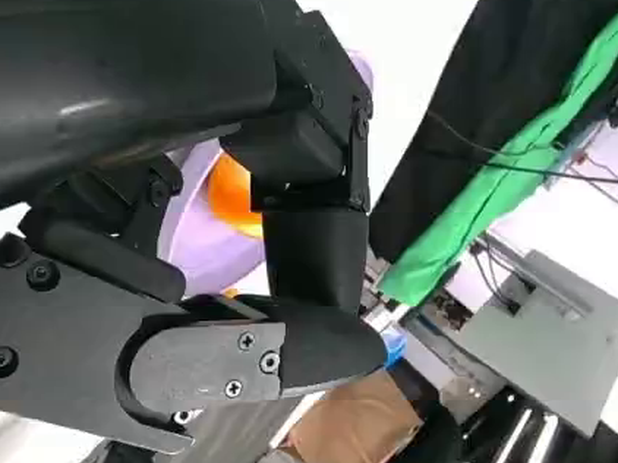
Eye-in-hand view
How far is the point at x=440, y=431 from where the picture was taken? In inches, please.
I'd estimate 81.1 inches.

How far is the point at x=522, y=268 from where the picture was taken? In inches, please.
I'd estimate 59.4 inches.

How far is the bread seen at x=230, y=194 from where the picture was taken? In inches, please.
I'd estimate 14.5 inches.

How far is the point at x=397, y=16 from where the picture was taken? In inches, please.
I'd estimate 17.3 inches.

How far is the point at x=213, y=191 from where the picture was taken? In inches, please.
I'd estimate 14.4 inches.

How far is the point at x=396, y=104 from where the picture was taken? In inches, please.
I'd estimate 22.7 inches.

